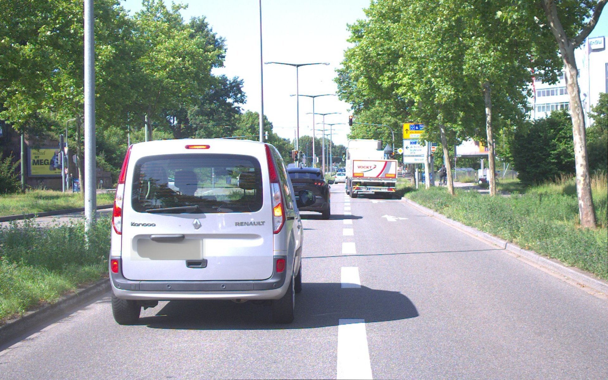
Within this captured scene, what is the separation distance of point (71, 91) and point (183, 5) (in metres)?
24.2

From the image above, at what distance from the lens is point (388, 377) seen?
7836mm

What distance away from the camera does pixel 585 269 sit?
49.6 ft

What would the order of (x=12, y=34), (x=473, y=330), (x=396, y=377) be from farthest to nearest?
(x=12, y=34), (x=473, y=330), (x=396, y=377)

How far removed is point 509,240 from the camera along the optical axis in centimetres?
2157

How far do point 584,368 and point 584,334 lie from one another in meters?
1.70

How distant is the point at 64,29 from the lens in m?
39.1

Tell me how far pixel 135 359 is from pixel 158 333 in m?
1.39

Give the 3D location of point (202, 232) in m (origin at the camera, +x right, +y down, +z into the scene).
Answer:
(-0.86, 0.40, 9.37)

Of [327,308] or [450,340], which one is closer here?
[450,340]

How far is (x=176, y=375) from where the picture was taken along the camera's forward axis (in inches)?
315

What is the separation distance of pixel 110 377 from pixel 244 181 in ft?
11.8

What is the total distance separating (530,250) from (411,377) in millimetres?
11738

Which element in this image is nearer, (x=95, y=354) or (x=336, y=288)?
(x=95, y=354)

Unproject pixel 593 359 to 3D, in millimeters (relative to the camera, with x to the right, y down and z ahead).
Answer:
(2301, 1361, 8572)

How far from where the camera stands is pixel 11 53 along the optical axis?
3920 cm

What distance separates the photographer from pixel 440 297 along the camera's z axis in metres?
12.8

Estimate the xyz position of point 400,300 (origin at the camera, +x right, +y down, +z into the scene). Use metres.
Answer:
(1.14, 1.31, 12.54)

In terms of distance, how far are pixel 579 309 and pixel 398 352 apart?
11.6ft

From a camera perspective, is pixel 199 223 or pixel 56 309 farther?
pixel 56 309

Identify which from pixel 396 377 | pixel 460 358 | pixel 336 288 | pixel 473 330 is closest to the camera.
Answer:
pixel 396 377

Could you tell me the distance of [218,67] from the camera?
237ft

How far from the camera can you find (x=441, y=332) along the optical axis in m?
9.96
